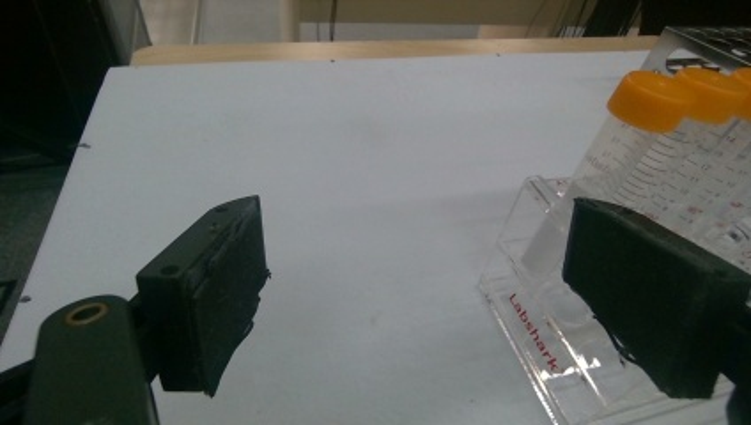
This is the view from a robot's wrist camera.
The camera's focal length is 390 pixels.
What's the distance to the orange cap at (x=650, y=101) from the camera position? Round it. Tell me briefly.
It's about 4 in away.
